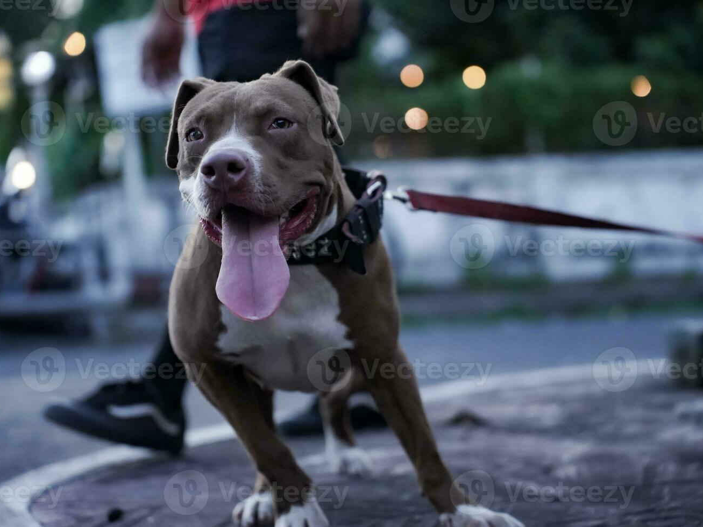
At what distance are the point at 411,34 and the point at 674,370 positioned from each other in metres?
10.4

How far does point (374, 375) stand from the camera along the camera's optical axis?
2542 millimetres

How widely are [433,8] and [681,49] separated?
383 cm

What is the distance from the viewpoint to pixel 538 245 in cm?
1088

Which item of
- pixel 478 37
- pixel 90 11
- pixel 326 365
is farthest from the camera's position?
pixel 478 37

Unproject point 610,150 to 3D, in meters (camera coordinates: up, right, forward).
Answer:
(1.59, 3.66, 11.82)

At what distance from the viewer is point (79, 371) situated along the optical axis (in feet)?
23.3

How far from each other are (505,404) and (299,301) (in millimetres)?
2332

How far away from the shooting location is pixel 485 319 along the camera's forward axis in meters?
9.77

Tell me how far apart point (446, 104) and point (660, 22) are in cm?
428

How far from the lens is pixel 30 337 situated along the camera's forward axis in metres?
9.64

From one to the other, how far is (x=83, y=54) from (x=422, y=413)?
10674 millimetres

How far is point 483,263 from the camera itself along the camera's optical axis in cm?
1106

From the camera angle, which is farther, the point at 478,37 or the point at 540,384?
the point at 478,37

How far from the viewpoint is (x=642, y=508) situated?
2.55 m

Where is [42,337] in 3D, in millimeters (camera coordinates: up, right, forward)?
(-846, -3507, 9618)

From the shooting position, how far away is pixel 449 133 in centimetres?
1160

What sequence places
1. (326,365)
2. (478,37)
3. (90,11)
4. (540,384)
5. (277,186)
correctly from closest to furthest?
(277,186), (326,365), (540,384), (90,11), (478,37)

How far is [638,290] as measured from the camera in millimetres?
10563

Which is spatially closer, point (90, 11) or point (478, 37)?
point (90, 11)

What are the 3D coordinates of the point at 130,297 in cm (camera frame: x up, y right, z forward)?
(-41, -263, 1009)

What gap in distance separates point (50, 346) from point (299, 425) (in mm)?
5738

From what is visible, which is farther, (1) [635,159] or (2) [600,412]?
(1) [635,159]
